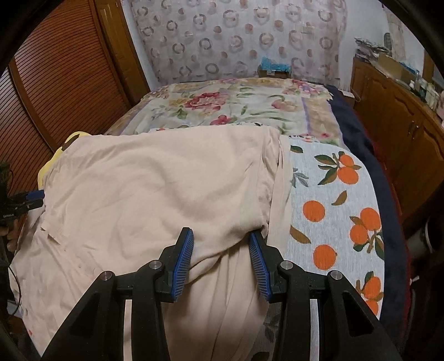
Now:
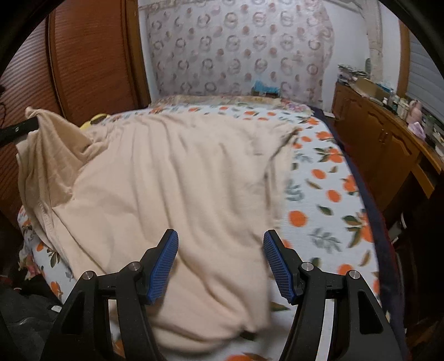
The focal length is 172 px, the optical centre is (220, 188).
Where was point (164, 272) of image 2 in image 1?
on the gripper
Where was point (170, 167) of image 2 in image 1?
hidden
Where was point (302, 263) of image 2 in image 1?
on the gripper
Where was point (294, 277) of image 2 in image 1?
on the gripper
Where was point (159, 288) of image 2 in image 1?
on the gripper
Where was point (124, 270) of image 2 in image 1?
on the gripper
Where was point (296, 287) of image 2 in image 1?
on the gripper
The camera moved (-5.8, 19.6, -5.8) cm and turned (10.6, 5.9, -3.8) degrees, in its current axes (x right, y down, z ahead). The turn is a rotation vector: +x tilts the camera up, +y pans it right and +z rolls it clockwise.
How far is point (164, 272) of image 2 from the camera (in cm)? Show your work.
Same point in image 1: it moves with the camera, so can't triangulate
Estimated depth ≈ 8.5 cm
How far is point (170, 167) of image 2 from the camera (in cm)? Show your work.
Same point in image 1: hidden, so can't triangulate
Estimated depth ≈ 22.8 cm
